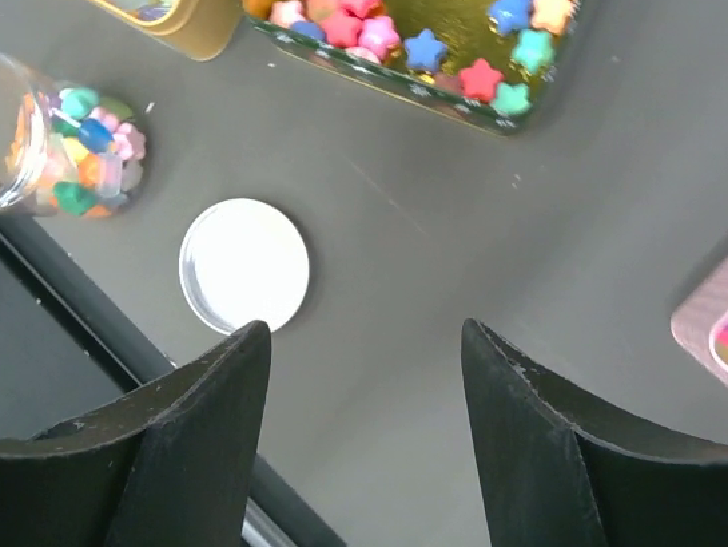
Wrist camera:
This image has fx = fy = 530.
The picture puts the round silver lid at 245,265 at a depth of 13.3 inches.
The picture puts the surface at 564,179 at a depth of 11.6 inches.
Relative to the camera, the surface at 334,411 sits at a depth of 13.2 inches.
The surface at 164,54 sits 13.6 inches from the camera.
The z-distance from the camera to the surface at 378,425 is 12.9 inches.
